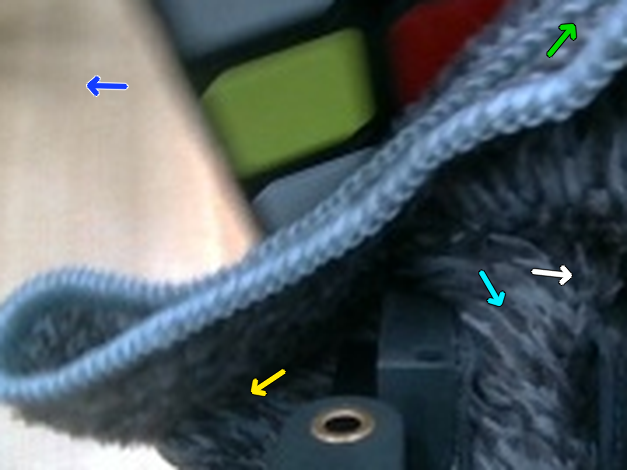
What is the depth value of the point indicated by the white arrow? Approx. 0.082 meters
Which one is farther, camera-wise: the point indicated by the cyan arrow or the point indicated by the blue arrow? The point indicated by the blue arrow
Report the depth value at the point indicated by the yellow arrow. Approx. 0.101 meters
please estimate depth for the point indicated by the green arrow Approx. 0.076 meters
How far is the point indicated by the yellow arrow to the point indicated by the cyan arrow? Approx. 0.036 meters
